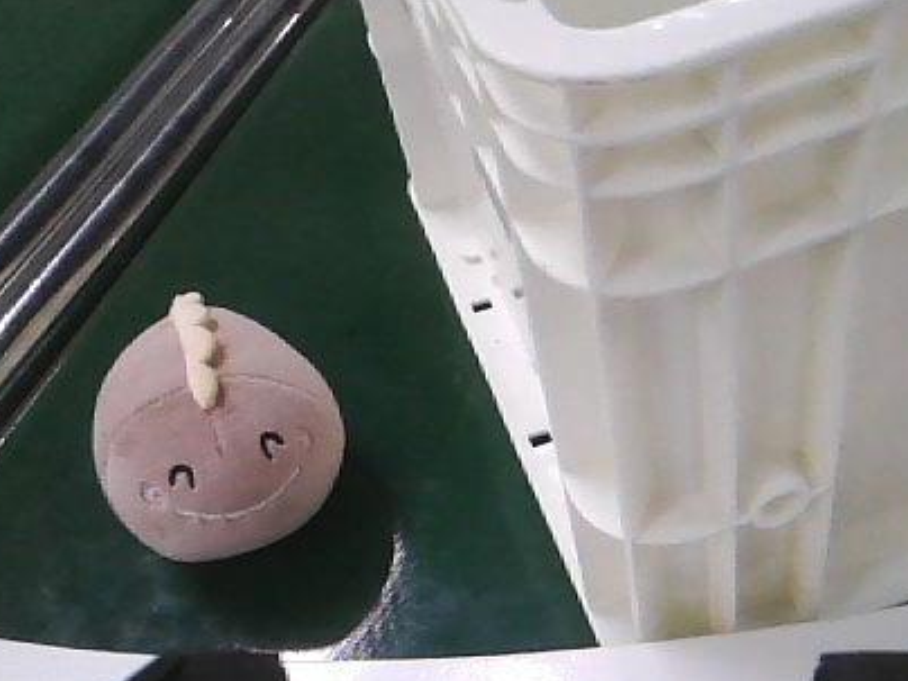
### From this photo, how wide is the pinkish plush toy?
approx. 85 mm

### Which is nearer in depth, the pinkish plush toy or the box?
the box

